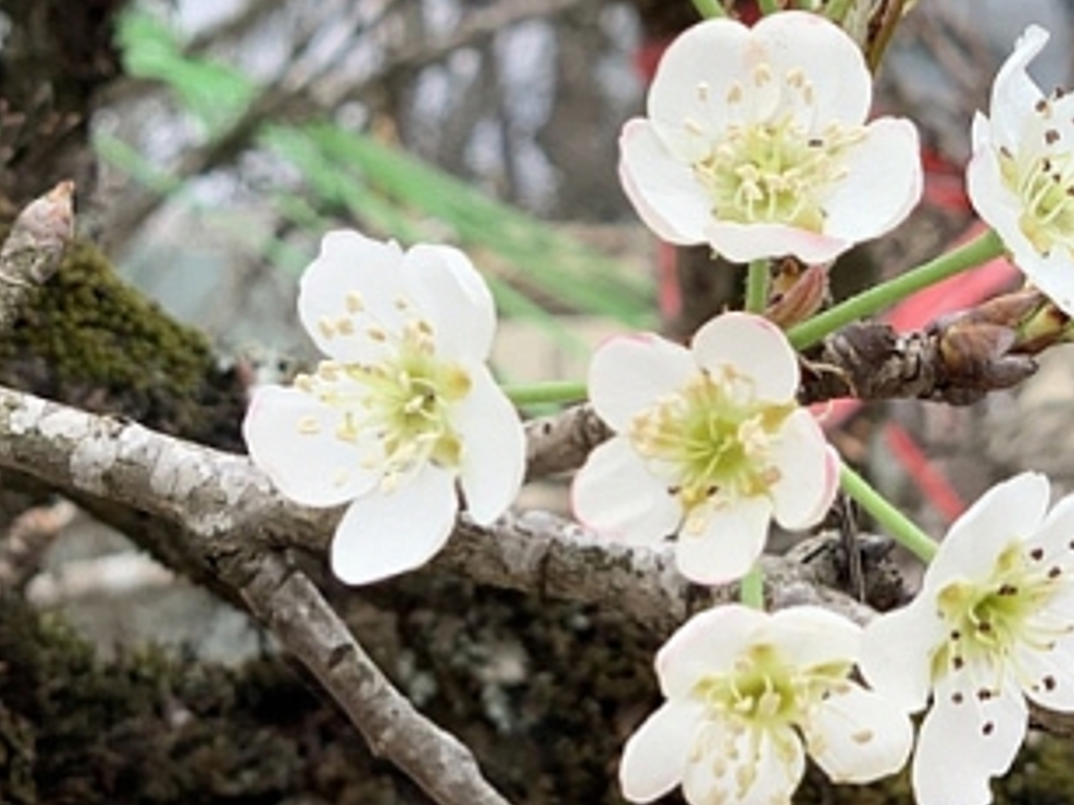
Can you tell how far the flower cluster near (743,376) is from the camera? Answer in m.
0.228 meters
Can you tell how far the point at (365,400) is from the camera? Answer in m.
0.244 meters
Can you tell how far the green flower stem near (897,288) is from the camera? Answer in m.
0.250 meters
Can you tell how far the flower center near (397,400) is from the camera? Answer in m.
0.244 meters
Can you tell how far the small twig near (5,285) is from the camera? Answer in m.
0.267 meters
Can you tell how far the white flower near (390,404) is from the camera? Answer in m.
0.244 meters
